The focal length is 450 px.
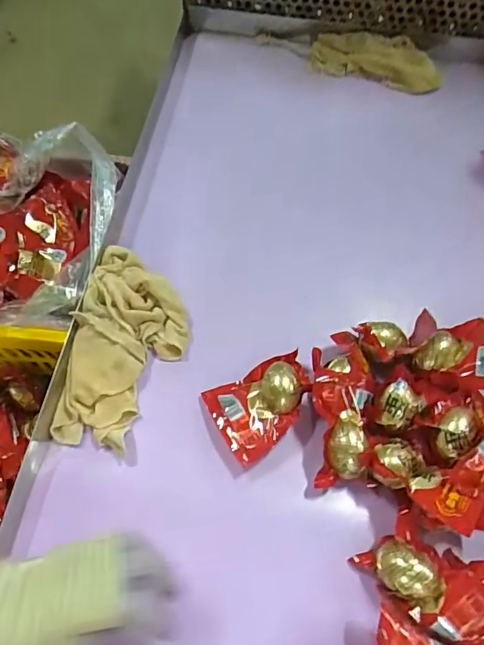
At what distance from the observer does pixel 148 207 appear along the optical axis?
96.2 cm

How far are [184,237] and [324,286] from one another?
0.352 m

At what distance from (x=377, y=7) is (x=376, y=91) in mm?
140

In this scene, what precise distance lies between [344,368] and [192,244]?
62.8 cm

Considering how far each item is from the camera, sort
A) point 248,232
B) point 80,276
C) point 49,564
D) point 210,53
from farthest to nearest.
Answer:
point 248,232
point 210,53
point 80,276
point 49,564

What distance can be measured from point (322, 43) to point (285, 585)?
81.0 cm

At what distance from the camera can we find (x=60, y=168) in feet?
2.185

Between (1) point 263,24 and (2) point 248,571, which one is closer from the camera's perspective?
(2) point 248,571

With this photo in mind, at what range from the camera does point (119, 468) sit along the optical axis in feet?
1.555

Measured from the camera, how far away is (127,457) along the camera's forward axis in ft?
1.568

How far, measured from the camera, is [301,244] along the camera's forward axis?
103.7cm

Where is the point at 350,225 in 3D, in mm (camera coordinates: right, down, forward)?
(240, -215, 1000)

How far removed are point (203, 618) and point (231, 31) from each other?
867 millimetres

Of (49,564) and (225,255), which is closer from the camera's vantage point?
(49,564)

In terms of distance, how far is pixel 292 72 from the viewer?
763 mm

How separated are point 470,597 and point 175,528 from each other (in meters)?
0.269

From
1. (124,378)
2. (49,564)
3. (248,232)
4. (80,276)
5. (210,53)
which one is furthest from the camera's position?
(248,232)

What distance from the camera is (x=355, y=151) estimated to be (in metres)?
0.870

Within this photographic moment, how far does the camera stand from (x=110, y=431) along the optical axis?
47.8cm

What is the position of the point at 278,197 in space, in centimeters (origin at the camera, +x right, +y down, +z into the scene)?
(7.8, -26.6, 96.0)

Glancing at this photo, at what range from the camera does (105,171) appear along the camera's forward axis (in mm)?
608

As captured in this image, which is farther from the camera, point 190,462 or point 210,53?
point 210,53

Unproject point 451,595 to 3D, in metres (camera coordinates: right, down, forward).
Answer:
(0.181, 0.236, 0.391)
